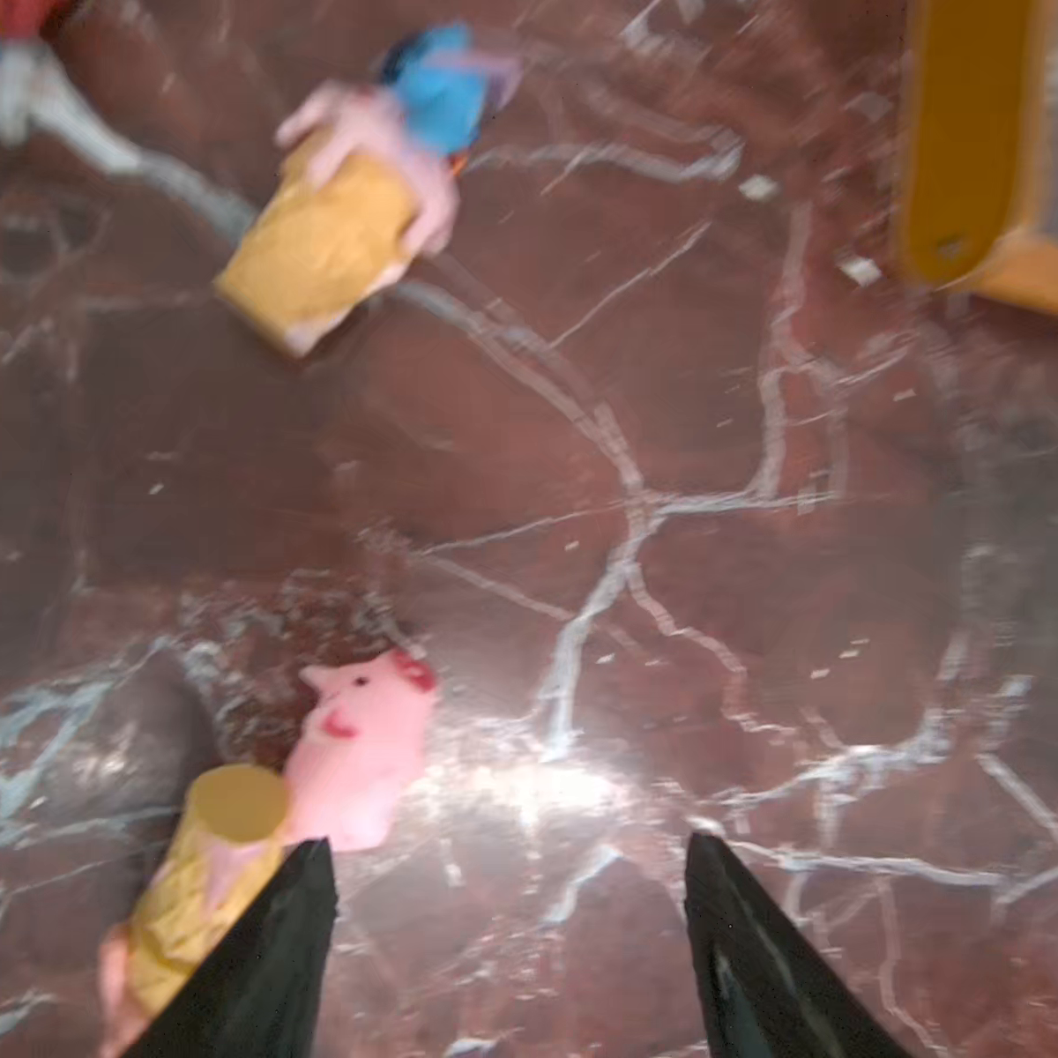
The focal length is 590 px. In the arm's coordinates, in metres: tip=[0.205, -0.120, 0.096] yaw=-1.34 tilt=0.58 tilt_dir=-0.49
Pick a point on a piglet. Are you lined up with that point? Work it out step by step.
Piglet: at (353, 765)
Going straight down, the gripper lands at: (422, 740)
Offset right in the image ~ -0.017 m
Offset up in the image ~ -0.002 m
Image right, in the arm's axes = (cos(yaw), sin(yaw)) = (cos(-1.34), sin(-1.34)) = (0.229, -0.973)
Image up, in the arm's axes = (-sin(yaw), cos(yaw)) = (0.973, 0.229)
Move = offset right * image right + offset up * image up = -0.017 * (0.229, -0.973) + (-0.002) * (0.973, 0.229) = (-0.006, 0.016) m
Goal = tip + move = (0.205, -0.120) + (-0.006, 0.016) = (0.199, -0.104) m
Length of the move = sqrt((-0.006)**2 + 0.016**2) = 0.017 m
Lined up (within 0.02 m)? 0.017 < 0.02, so yes
